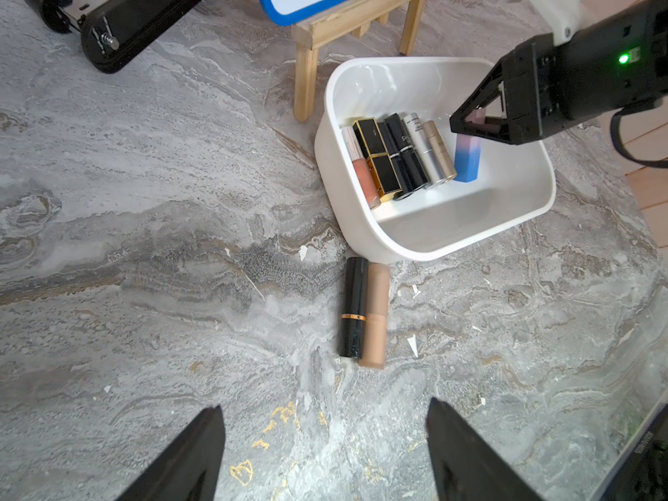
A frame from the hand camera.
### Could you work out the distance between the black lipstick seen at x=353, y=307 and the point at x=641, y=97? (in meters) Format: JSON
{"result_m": 0.221}

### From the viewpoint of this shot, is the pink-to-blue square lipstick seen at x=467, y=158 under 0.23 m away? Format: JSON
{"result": false}

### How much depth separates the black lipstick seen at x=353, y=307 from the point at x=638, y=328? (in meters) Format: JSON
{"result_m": 0.184}

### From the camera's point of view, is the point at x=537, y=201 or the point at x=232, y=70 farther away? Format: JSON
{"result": "point at x=537, y=201"}

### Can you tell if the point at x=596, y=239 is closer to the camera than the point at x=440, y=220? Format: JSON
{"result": false}

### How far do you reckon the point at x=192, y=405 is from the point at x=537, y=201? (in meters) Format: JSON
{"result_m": 0.352}

